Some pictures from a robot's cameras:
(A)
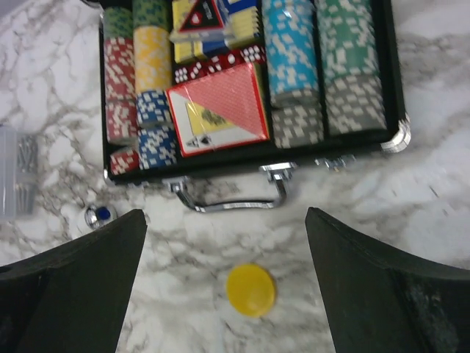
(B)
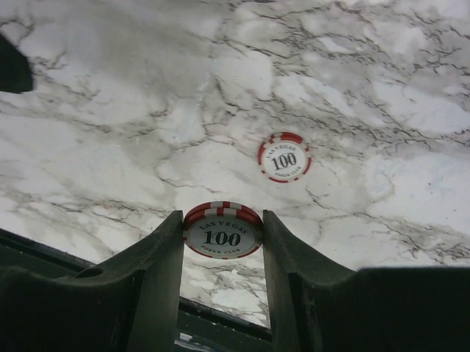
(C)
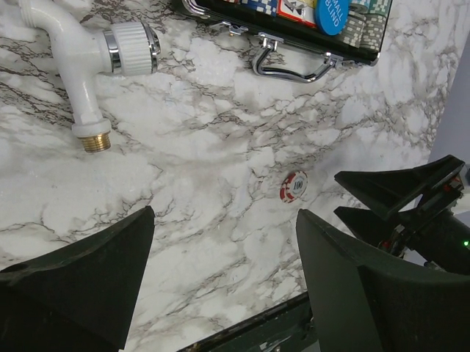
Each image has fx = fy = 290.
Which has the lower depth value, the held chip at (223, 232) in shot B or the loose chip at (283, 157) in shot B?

The held chip is closer.

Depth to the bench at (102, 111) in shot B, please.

22.1 centimeters or so.

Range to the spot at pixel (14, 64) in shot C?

Depth: 19.7 centimeters.

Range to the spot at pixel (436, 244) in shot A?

Depth: 21.6 centimeters.

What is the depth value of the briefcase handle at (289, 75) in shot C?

Around 34.0 centimeters.

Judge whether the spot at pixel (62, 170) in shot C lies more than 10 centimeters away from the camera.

yep

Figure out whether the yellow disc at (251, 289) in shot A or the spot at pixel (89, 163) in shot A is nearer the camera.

The yellow disc at (251, 289) in shot A is closer to the camera.

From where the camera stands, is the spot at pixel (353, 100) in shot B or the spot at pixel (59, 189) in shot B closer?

Looks like the spot at pixel (353, 100) in shot B.

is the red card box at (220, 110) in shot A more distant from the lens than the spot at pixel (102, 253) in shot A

yep

